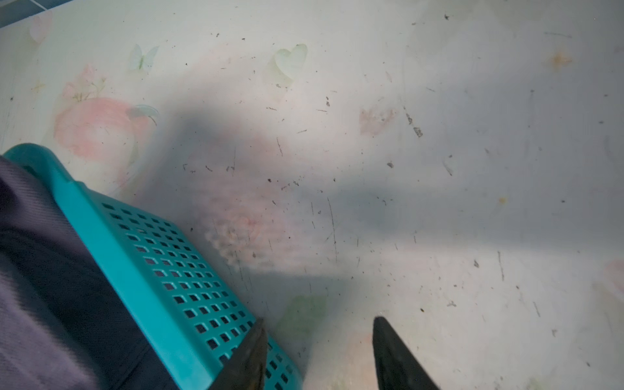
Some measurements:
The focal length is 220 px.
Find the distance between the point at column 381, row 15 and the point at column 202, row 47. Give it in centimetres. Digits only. 19
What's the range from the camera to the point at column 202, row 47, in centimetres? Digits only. 24
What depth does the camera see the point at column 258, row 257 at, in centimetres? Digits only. 20
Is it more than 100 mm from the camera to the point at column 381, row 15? yes
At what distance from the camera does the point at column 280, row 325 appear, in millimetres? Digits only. 187
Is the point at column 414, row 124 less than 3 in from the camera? no
